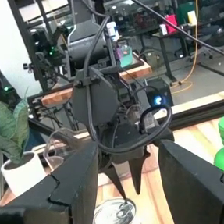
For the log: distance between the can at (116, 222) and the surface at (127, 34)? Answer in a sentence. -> The can at (116, 222) and the surface at (127, 34) sit about 4.33 m from each other.
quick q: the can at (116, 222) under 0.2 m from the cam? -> no
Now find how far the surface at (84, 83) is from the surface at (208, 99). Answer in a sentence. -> The segment joining the surface at (208, 99) and the surface at (84, 83) has a length of 0.60 m.
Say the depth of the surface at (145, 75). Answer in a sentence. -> The distance from the camera to the surface at (145, 75) comes out to 1.65 m.
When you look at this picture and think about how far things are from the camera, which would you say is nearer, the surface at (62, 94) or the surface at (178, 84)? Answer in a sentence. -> Depth-wise, of the surface at (62, 94) and the surface at (178, 84), the nearer is the surface at (62, 94).
